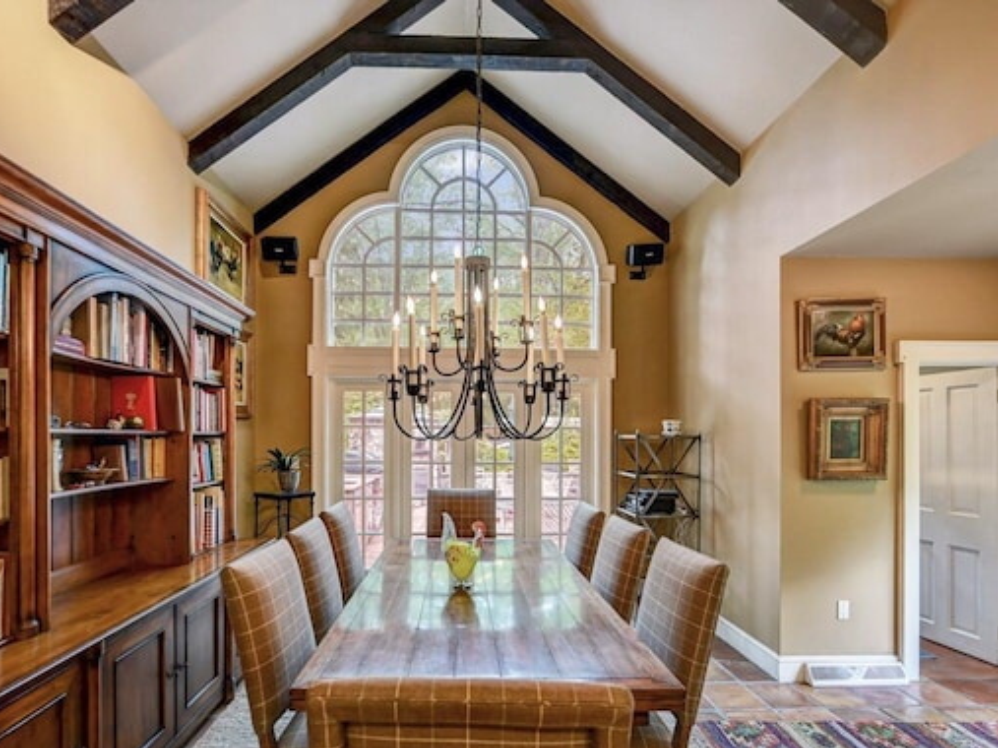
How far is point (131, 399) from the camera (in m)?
3.049
